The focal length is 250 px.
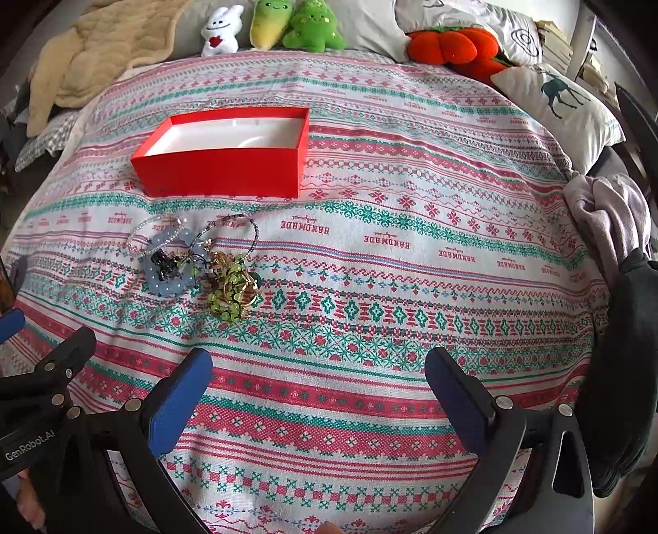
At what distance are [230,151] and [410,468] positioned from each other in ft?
0.921

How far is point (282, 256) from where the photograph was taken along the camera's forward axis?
0.203m

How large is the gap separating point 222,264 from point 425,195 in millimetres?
211

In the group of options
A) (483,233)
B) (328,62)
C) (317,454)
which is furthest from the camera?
(328,62)

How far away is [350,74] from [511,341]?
0.490m

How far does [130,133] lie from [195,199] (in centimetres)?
27.2

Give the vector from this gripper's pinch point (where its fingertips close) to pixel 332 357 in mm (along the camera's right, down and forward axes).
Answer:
(6, 14, 25)

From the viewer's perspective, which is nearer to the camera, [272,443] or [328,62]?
[272,443]

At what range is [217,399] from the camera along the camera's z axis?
137 millimetres

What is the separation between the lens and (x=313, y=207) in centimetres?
21.3

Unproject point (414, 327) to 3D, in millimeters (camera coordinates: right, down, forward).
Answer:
(69, 37, 177)

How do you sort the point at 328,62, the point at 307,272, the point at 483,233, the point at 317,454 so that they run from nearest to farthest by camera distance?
1. the point at 317,454
2. the point at 307,272
3. the point at 483,233
4. the point at 328,62

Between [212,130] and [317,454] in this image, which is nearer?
[317,454]

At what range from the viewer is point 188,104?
12.12 inches

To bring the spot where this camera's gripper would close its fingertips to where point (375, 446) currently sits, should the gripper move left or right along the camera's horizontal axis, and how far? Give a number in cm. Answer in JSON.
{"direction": "right", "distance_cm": 3.4}

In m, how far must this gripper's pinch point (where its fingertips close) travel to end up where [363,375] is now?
0.043

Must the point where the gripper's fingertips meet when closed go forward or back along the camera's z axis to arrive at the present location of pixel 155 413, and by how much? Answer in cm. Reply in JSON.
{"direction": "back", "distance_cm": 7.2}

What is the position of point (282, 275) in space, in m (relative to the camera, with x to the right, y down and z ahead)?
(-0.030, -0.001, 0.194)

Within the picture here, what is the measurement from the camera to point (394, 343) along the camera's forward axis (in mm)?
169

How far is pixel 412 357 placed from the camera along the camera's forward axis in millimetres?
165

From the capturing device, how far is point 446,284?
0.659 feet

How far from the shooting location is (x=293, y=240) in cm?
20.7

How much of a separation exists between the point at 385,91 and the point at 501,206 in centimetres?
28.3

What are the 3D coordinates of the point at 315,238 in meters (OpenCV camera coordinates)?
(-0.005, -0.032, 0.208)

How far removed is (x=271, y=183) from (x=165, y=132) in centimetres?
16.9

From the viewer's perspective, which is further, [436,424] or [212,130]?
[212,130]

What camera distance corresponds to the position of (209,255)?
0.199 m
